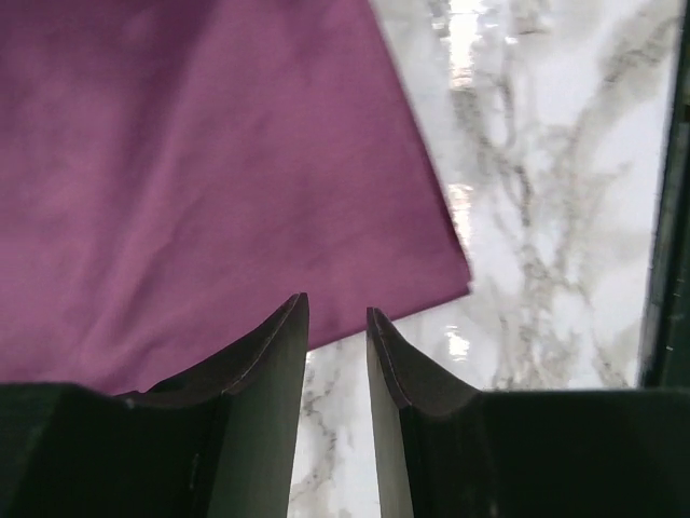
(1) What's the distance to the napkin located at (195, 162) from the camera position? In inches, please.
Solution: Around 8.0 inches
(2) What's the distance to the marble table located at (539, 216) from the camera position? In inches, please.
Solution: Around 8.4 inches
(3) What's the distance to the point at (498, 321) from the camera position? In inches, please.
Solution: Around 8.8 inches
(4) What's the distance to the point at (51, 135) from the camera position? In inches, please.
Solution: Around 8.0 inches
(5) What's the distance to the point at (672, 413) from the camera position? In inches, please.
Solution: Around 1.3 inches
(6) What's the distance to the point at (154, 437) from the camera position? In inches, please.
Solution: Around 1.8 inches
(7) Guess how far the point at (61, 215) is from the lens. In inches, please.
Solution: Around 8.3 inches
